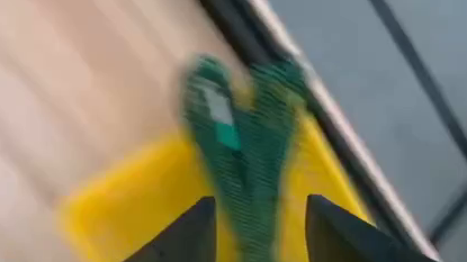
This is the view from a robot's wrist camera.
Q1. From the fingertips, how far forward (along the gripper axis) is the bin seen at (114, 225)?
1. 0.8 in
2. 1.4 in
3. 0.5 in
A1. 2

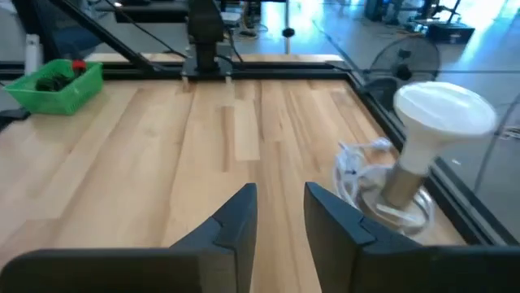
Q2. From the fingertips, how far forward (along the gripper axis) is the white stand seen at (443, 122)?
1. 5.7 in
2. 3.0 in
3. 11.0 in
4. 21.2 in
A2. 1

